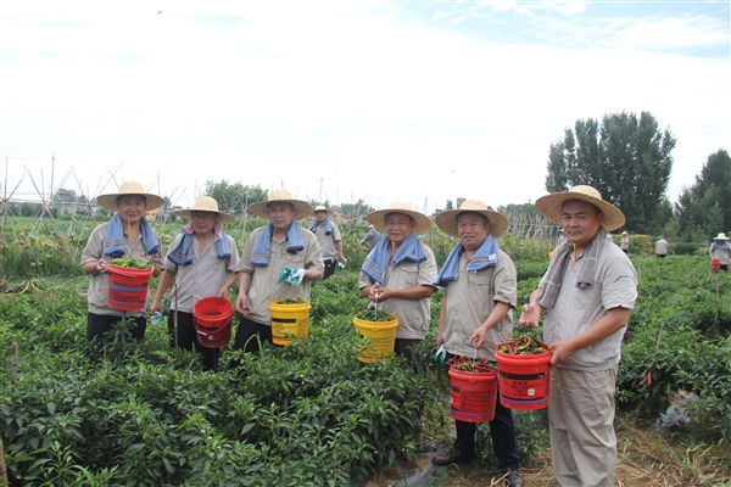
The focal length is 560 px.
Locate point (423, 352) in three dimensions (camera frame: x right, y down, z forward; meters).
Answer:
(0.48, 0.90, 4.61)

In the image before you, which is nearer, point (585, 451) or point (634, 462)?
point (585, 451)

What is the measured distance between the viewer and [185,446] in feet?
9.56

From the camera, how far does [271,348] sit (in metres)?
4.18

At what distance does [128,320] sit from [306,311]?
50.7 inches

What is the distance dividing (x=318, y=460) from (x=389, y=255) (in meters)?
1.78

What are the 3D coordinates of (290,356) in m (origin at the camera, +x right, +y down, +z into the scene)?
(-0.55, 0.82, 4.07)

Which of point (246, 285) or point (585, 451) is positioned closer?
point (585, 451)

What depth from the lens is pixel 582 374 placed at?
2.97 metres

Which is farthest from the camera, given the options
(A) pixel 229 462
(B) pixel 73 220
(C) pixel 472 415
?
(B) pixel 73 220

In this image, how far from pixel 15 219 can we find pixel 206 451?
36.4ft

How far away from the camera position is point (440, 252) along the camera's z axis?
739 inches

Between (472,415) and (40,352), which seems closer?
(472,415)

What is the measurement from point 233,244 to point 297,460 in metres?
2.26

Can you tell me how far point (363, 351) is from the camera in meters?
3.80

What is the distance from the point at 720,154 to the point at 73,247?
189 ft

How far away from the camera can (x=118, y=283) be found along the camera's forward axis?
3994 mm

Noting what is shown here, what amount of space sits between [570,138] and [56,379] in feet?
152

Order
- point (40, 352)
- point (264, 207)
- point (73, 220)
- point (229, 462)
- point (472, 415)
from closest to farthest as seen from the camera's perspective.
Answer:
point (229, 462) → point (472, 415) → point (40, 352) → point (264, 207) → point (73, 220)

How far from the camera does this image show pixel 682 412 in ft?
14.7

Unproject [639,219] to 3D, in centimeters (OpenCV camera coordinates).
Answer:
(2020, -175, 4109)

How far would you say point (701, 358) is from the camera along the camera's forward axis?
449cm

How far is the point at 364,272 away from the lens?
424cm
